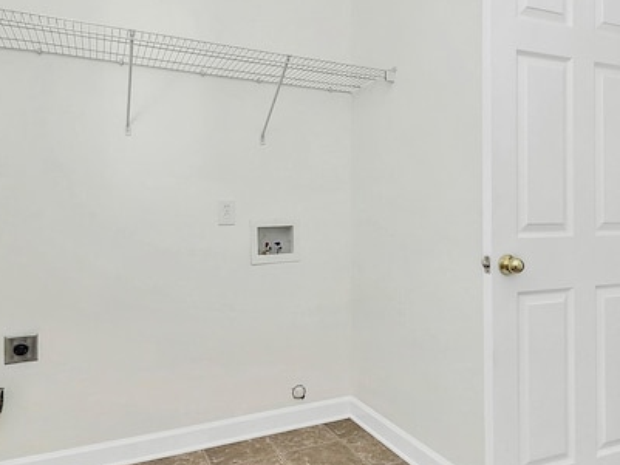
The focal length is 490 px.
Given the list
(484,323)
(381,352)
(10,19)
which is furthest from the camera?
(381,352)

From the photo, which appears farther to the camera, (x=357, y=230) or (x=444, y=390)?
(x=357, y=230)

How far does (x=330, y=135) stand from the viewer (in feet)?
8.45

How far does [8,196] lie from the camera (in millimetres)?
1962

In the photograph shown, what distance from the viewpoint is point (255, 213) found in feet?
7.88

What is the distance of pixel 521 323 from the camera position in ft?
5.10

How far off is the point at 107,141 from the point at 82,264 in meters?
0.53

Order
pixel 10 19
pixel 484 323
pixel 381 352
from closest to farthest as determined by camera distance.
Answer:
pixel 484 323 → pixel 10 19 → pixel 381 352

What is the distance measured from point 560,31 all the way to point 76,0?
187 centimetres

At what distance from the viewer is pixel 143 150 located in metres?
2.17

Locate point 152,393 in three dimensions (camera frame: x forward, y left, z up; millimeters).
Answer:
(2220, 702, -717)

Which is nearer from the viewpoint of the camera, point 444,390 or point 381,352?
point 444,390

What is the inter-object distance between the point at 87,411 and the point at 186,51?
161 centimetres

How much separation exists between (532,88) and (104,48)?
5.61ft

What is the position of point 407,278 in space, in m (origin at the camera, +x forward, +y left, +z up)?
(2.20, -0.44, -0.21)

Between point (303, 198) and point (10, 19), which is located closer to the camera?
point (10, 19)

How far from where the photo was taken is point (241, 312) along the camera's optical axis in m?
2.39

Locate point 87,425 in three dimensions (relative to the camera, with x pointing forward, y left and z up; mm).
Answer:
(2117, 942, -818)

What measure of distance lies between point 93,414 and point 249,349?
0.72m

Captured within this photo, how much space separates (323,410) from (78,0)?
222cm

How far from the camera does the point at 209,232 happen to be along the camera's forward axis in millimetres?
2309

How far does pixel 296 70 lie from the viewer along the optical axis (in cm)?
244

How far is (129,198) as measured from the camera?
7.06 ft
